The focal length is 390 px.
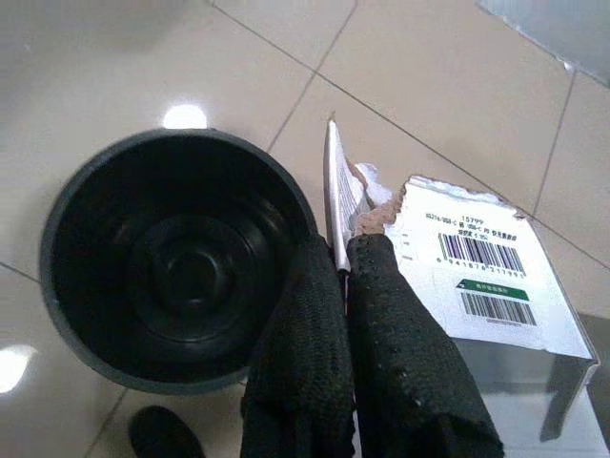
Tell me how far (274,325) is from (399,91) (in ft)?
2.61

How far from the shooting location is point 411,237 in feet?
0.46

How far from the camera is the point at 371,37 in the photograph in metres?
0.79

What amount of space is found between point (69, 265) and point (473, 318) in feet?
1.24

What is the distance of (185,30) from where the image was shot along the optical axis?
66.1 cm

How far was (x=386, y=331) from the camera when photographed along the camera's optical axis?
63 millimetres

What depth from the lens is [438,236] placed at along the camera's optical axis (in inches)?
5.66

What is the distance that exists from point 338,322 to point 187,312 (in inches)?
22.32

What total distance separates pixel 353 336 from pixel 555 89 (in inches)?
44.45

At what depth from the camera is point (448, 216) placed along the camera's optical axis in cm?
15.3

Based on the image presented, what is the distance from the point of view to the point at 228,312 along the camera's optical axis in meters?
0.59

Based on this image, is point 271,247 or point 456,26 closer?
point 271,247

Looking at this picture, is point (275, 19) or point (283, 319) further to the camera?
point (275, 19)

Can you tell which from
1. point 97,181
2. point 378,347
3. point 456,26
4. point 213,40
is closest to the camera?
point 378,347

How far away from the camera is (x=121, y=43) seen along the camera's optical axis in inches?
24.56

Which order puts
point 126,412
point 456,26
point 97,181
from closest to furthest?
1. point 97,181
2. point 126,412
3. point 456,26

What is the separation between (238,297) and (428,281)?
0.49 meters

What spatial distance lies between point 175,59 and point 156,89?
0.212ft

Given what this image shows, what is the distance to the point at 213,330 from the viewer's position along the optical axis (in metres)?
0.57

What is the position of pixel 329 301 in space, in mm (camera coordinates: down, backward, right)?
(13, -67, 4)

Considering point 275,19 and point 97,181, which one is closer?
point 97,181

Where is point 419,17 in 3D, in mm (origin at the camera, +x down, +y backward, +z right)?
(-464, -845, 250)

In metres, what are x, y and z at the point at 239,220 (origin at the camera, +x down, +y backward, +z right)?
(-0.010, -0.567, -0.099)
